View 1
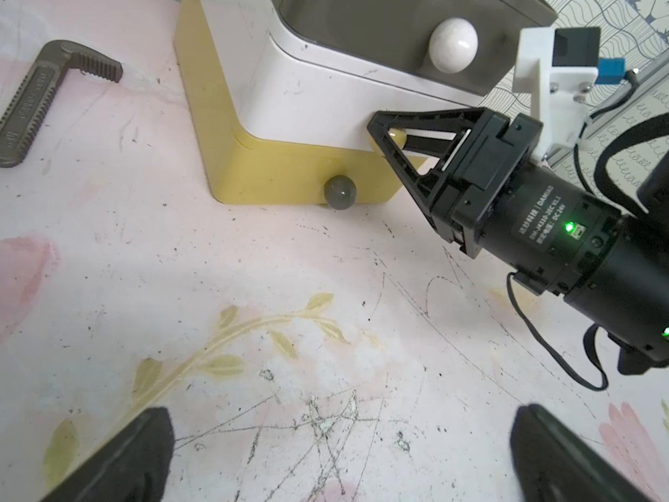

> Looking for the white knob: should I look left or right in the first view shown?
right
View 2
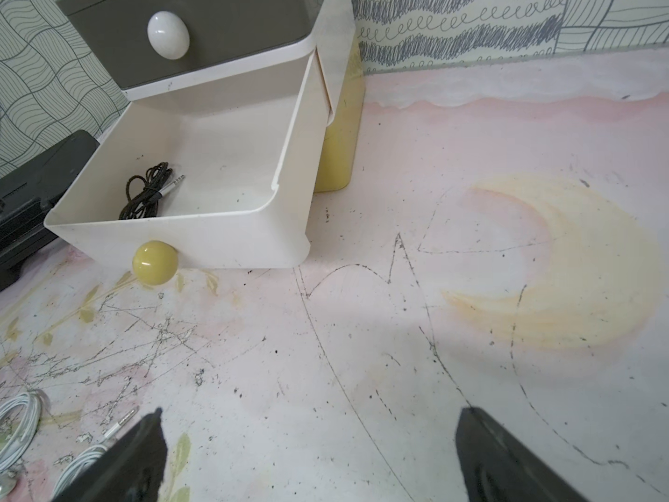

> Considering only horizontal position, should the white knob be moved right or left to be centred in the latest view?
right
